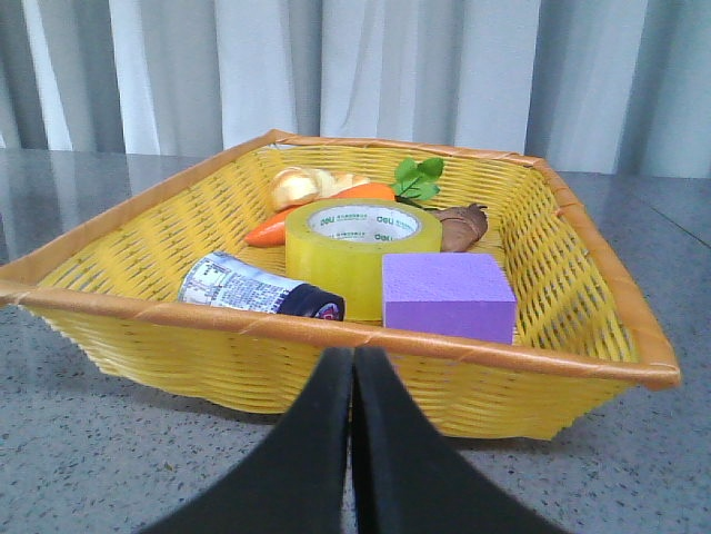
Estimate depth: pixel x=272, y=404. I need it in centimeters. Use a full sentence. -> From where the picture was taken, pixel x=272, y=404 is about 26.1cm away.
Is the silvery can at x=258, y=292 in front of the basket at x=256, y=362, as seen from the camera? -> no
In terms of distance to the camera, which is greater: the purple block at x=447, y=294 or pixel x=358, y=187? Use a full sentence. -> Out of the purple block at x=447, y=294 and pixel x=358, y=187, the one further from the camera is pixel x=358, y=187.
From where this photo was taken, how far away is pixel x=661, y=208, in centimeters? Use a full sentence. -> The depth of pixel x=661, y=208 is 61.6cm.
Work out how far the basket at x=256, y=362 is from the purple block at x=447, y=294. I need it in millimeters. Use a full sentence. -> The vector from the basket at x=256, y=362 to the purple block at x=447, y=294 has a length of 93mm.
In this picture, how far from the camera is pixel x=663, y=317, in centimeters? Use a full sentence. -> From the lens, pixel x=663, y=317 is about 38.8cm away.
